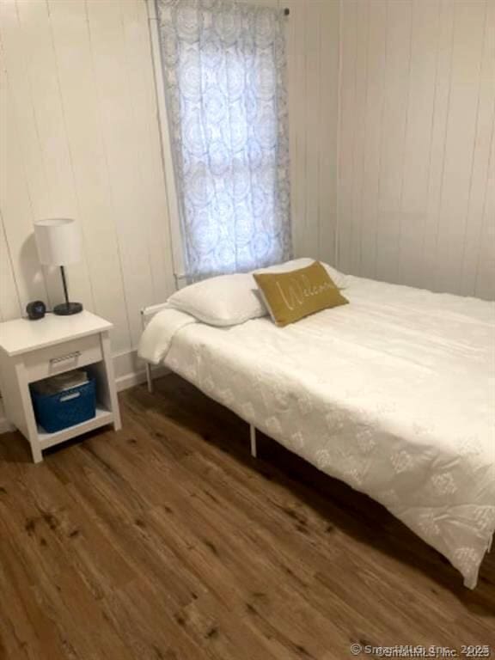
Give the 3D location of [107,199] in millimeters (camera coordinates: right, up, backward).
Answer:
(-779, 726, -2812)

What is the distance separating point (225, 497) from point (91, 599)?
2.16 feet

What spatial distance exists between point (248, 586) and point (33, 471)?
48.0 inches

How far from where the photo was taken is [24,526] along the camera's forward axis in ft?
6.63

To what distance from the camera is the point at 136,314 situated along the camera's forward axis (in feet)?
10.2

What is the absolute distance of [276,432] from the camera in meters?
2.14

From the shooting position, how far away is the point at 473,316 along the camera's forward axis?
2.59 meters

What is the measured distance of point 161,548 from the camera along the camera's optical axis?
1888 mm

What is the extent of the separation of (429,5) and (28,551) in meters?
3.54

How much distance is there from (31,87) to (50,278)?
94 cm

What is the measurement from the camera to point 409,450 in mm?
1673

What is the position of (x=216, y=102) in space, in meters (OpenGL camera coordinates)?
(-0.18, 1.34, -2.98)

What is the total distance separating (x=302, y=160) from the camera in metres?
3.60

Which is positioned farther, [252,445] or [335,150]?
[335,150]

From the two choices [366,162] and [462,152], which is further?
[366,162]

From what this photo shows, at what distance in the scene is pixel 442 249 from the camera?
331 centimetres

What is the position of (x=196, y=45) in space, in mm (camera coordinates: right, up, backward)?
(-287, 1593, -2828)

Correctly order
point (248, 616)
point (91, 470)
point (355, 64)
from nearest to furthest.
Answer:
point (248, 616) < point (91, 470) < point (355, 64)

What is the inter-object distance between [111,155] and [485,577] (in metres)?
2.60

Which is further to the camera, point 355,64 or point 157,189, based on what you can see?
point 355,64

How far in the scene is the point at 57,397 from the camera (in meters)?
2.43

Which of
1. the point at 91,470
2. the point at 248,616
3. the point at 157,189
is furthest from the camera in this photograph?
the point at 157,189

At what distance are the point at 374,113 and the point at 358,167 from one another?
37cm
